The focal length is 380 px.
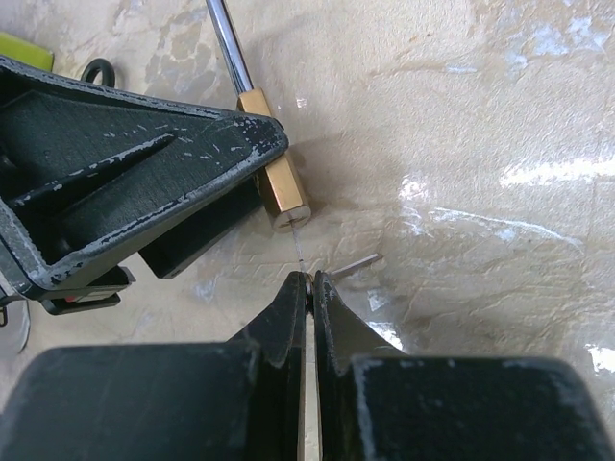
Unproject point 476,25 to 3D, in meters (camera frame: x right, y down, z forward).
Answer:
(0.060, -0.079, 0.140)

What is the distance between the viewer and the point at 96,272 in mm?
109

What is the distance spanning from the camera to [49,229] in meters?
0.105

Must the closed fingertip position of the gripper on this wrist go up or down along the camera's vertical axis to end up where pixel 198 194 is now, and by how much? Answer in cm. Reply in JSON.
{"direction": "up", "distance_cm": 3.1}

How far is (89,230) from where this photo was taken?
0.366 ft

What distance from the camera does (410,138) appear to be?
15.5cm

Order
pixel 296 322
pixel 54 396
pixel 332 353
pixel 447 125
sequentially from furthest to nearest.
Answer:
pixel 447 125
pixel 296 322
pixel 332 353
pixel 54 396

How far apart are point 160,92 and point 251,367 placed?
0.847 ft

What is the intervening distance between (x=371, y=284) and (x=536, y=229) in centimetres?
6.7

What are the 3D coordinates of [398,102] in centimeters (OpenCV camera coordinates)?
(3.5, -5.6, 15.8)

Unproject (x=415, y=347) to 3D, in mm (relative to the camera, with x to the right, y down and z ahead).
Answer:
(41, 45, 154)

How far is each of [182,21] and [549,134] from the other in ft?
0.733

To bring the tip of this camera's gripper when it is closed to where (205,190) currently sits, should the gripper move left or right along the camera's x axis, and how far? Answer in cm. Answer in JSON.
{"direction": "left", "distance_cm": 3.2}

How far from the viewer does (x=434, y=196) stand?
15.0cm

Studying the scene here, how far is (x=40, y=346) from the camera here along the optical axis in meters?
0.360

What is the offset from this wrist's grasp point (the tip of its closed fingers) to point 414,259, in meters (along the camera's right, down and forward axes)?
(0.042, -0.008, 0.005)

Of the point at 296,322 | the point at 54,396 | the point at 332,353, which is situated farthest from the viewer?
the point at 296,322

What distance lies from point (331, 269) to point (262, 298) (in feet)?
0.149

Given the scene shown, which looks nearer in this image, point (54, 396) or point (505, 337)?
point (54, 396)

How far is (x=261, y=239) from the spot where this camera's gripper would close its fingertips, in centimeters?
6.0

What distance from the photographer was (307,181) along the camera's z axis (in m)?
0.184

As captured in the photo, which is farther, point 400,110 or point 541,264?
point 400,110

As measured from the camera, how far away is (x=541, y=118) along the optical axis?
5.08 inches

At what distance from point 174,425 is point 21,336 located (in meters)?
0.448

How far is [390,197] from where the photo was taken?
0.160m

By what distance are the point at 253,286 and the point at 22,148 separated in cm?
12.0

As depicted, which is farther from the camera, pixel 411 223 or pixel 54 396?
pixel 411 223
